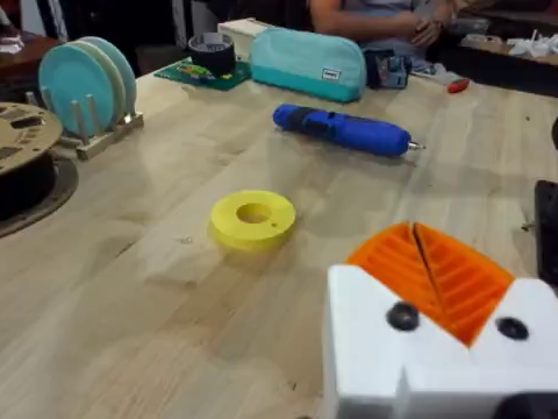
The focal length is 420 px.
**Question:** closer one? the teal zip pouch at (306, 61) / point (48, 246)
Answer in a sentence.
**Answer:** In this photo, of the teal zip pouch at (306, 61) and point (48, 246), the one closer to the camera is point (48, 246).

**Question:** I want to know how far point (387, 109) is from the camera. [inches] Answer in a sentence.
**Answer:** Point (387, 109) has a depth from the camera of 29.1in.

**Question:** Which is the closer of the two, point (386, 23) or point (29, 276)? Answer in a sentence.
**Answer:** Looking at point (386, 23) and point (29, 276), the camera sits closer to point (29, 276).

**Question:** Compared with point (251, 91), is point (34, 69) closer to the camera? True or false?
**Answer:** false

